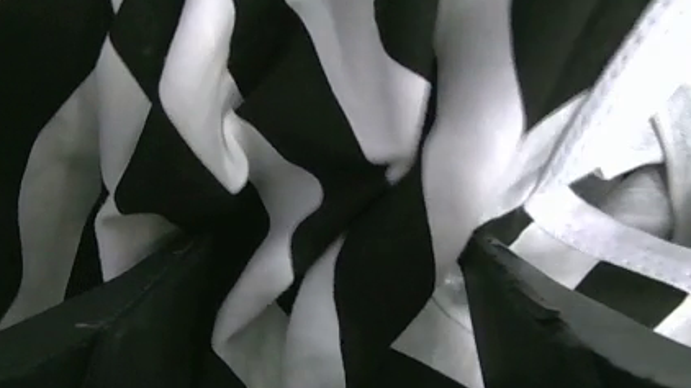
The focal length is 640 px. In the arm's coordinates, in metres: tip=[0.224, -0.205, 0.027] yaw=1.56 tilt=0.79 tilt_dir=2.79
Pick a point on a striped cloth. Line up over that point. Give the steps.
Striped cloth: pixel (270, 9)
Where the gripper would land: (339, 249)
Offset right in the picture ≈ -0.021 m
Offset up in the picture ≈ 0.052 m
Picture right, in the arm's axes = (cos(yaw), sin(yaw)) = (cos(1.56), sin(1.56)) = (0.011, 1.000)
Picture up, in the arm's axes = (-sin(yaw), cos(yaw)) = (-1.000, 0.011)
Move = offset right * picture right + offset up * picture up = -0.021 * (0.011, 1.000) + 0.052 * (-1.000, 0.011) = (-0.052, -0.020) m
Target = tip + move = (0.224, -0.205) + (-0.052, -0.020) = (0.172, -0.225) m
Distance to move = sqrt((-0.052)^2 + (-0.020)^2) = 0.056 m
Lined up before moving (within 0.02 m)? 0.056 >= 0.02, so no
